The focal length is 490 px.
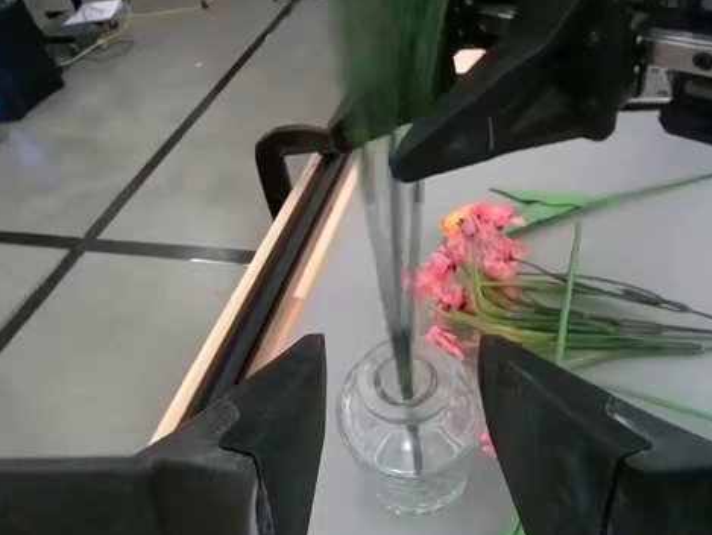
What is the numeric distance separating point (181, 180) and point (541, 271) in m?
2.08

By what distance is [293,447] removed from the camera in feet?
0.25

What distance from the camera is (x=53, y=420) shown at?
1.39m

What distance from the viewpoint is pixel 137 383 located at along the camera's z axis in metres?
1.44

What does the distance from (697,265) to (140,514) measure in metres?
0.43

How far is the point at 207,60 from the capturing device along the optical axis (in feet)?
10.37

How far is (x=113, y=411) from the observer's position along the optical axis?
4.523 feet

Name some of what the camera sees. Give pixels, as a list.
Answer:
- clear vase (401, 424)

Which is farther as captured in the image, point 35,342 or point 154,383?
point 35,342

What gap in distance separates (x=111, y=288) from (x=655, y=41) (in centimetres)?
187.5

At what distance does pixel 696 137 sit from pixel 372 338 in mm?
242

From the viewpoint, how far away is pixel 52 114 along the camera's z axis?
2915 mm

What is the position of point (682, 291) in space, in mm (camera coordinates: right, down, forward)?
(239, 17, 357)

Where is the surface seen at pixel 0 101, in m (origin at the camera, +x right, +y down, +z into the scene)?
(-2.133, -0.997, 2.937)

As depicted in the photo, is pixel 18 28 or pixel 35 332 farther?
pixel 18 28

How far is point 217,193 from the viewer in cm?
208.1

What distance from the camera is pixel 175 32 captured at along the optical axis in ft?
11.83

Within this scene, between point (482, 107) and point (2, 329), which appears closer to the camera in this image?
point (482, 107)
